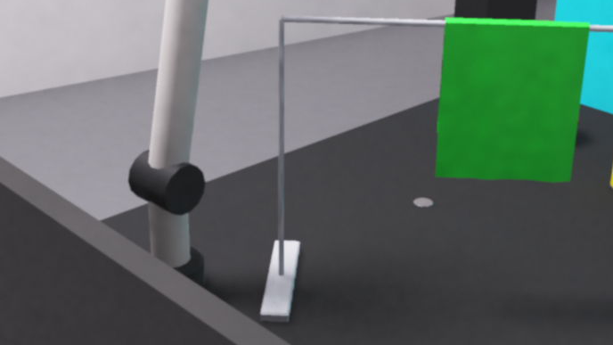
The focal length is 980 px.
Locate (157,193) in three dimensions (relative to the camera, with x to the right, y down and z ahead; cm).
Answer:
(-15.7, 2.2, 103.7)

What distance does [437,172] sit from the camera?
3.422 ft

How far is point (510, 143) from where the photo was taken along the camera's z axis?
40.38 inches

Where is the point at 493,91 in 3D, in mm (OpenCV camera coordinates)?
(191, -83, 1003)

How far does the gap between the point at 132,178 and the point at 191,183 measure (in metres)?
0.065

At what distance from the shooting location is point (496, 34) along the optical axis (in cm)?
98.0

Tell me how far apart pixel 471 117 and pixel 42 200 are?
514 mm

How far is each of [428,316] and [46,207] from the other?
546 mm

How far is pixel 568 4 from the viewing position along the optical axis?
6.031 feet

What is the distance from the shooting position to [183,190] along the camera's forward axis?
1.046 metres

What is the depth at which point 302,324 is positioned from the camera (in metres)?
1.054

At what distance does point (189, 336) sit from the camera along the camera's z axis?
0.532 metres

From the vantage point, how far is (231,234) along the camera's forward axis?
1232 millimetres

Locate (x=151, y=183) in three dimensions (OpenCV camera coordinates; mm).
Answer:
(-163, 11, 1041)

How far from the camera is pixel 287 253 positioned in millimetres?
1165
